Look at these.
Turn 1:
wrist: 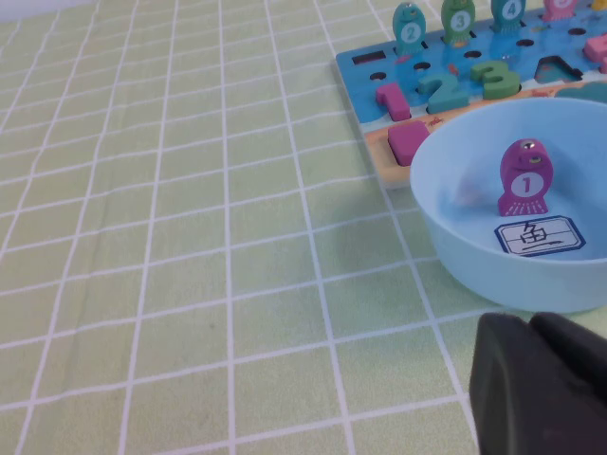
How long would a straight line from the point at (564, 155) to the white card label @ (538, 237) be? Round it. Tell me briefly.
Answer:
roughly 5 centimeters
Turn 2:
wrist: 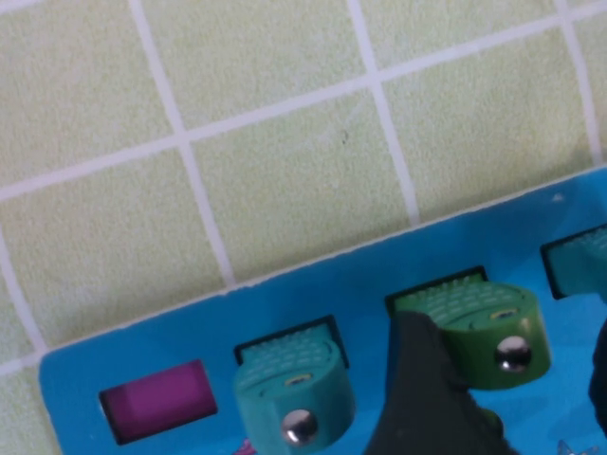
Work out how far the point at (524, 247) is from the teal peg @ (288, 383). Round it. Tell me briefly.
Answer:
About 7 centimeters.
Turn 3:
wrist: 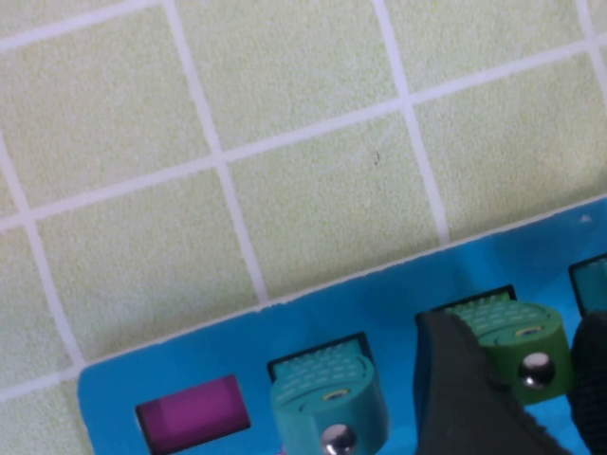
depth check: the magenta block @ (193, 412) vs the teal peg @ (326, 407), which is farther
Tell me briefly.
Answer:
The magenta block lies farther out.
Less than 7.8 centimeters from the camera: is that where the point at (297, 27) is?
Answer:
Nope.
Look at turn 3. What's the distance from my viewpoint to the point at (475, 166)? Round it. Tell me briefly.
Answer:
Depth: 14 centimeters.
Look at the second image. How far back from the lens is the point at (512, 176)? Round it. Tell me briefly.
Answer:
Its depth is about 14 centimeters.
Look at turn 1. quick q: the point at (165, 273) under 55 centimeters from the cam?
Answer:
Yep.
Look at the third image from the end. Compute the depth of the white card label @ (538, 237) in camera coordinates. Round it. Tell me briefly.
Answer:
About 29 centimeters.
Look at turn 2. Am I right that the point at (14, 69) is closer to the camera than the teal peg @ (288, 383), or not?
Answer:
Nope.
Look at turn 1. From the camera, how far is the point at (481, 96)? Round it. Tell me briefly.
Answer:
It's roughly 39 centimeters from the lens.
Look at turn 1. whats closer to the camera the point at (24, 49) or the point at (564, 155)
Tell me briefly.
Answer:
Looks like the point at (564, 155).
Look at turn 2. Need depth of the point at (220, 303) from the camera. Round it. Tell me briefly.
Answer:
It's 13 centimeters away.
